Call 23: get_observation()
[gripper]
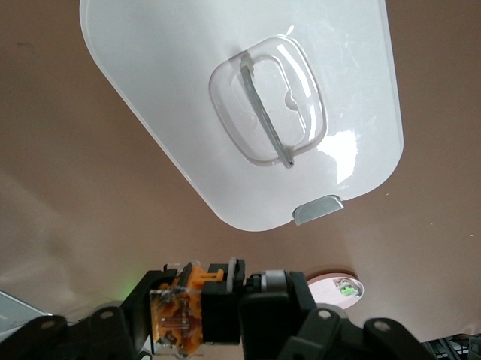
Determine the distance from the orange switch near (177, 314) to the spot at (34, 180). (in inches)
~19.9 in.

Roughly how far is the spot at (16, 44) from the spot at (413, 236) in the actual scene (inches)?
~31.9 in.

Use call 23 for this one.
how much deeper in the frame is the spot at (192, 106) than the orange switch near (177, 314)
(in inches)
~5.9 in.

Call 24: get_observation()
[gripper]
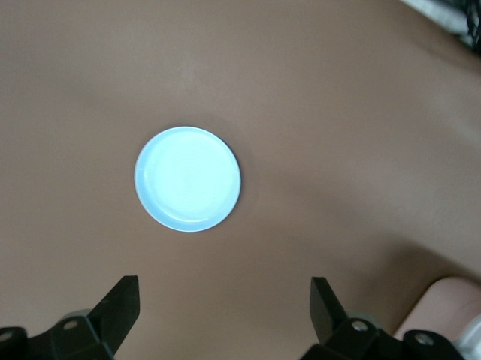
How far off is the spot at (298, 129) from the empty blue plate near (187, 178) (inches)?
~8.3 in.

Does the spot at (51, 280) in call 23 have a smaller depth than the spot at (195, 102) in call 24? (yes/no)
No.

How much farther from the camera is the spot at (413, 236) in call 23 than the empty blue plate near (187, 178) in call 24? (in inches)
6.2 in.

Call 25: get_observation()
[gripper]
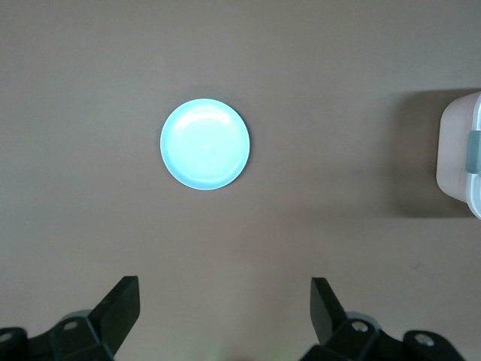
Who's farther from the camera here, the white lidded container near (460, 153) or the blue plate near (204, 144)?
The blue plate.

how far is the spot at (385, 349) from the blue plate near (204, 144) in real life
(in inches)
~21.3 in.

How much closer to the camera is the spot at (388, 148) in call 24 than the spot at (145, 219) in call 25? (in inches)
6.3 in.

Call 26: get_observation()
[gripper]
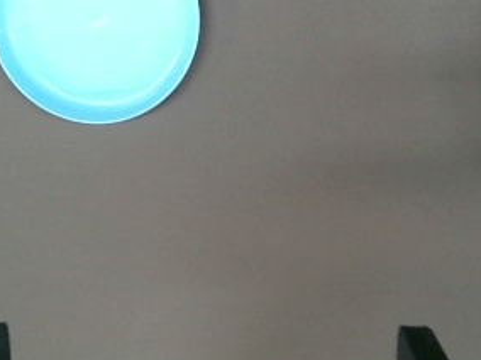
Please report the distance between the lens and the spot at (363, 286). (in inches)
~25.6 in.

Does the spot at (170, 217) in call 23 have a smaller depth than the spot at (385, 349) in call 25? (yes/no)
No.

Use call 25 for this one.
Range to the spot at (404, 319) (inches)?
~25.6 in.

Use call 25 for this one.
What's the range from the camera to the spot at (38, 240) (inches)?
~26.6 in.

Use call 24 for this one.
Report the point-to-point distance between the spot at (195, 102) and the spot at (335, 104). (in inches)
~9.3 in.

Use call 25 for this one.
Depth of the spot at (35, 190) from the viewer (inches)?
~25.8 in.

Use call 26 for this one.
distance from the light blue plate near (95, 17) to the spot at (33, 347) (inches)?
~13.1 in.

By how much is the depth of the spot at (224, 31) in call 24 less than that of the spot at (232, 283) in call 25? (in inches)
7.3 in.

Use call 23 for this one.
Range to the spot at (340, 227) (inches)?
~25.2 in.

